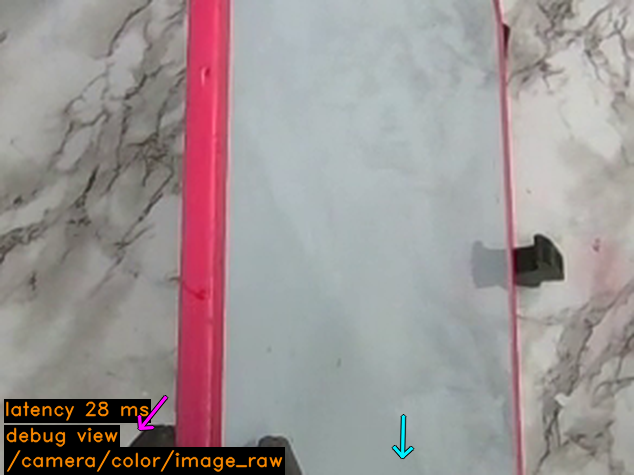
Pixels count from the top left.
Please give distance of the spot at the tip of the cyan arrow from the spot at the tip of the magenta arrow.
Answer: 16.2 cm
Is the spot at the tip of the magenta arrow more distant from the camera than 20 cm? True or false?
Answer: true
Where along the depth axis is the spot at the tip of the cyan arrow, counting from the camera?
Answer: 21.9 cm
